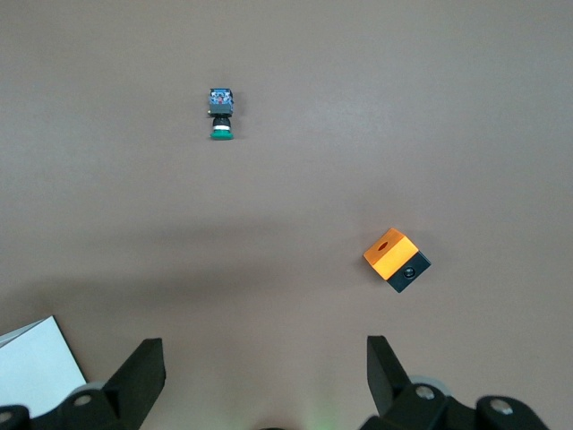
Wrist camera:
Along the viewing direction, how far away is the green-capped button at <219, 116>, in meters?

0.57

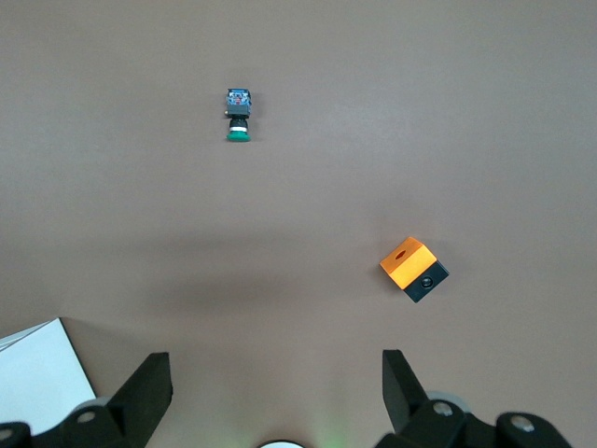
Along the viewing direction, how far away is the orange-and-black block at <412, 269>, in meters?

0.56

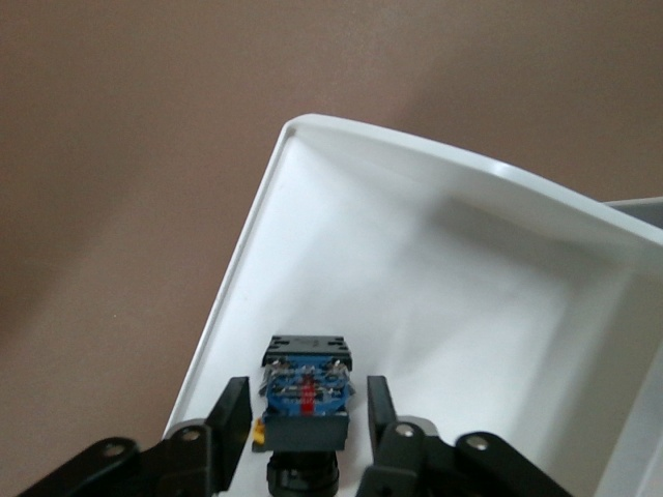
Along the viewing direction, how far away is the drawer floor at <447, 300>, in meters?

0.18

